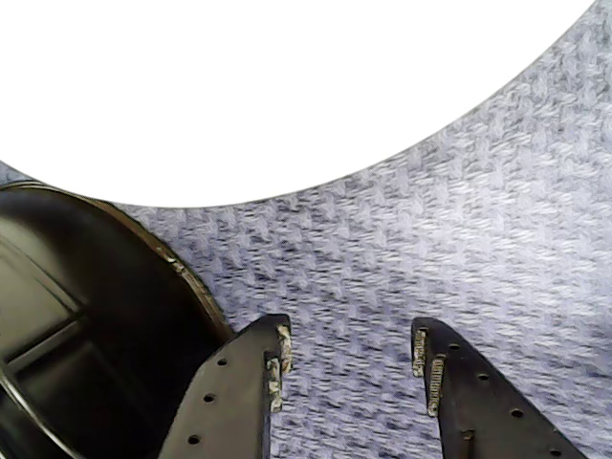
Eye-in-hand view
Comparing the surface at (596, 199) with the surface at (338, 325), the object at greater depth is the surface at (338, 325).
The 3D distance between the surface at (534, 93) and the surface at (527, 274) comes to 5 centimetres.
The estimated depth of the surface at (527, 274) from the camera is 14 centimetres.
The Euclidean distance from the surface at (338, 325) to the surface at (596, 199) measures 9 centimetres.
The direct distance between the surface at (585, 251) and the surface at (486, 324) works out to 4 centimetres.
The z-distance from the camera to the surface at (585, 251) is 13 centimetres.
